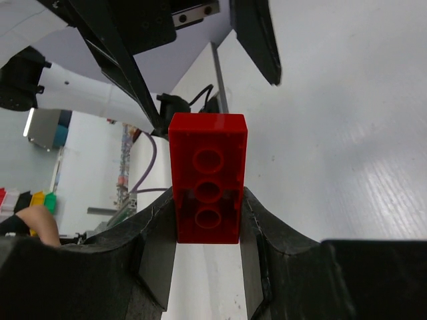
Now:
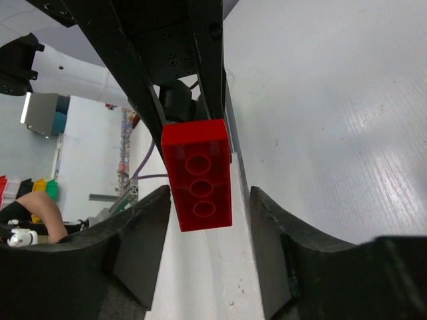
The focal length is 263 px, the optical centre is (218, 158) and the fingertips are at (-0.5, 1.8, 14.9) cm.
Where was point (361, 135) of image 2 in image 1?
[354, 153]
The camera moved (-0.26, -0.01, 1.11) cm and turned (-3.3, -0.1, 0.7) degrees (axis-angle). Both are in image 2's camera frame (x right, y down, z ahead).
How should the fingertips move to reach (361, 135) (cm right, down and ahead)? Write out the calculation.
Same point in image 1: (354, 153)
Lens distortion: small
With the camera's turn undone = (354, 153) rotated by (3.3, 0.1, -0.7) degrees = (355, 136)
Shift in x = 355 - 361 = -6 px, too small to triangulate
Estimated depth ≈ 31.7 cm
Right of the camera ≈ 17.4 cm
Down from the camera ≈ -2.8 cm
Offset = (right, down, depth) - fingertips = (17.4, -2.8, 31.7) - (-0.5, 1.8, 14.9) = (17.9, -4.6, 16.8) cm
Is that point where the fingertips would close? no
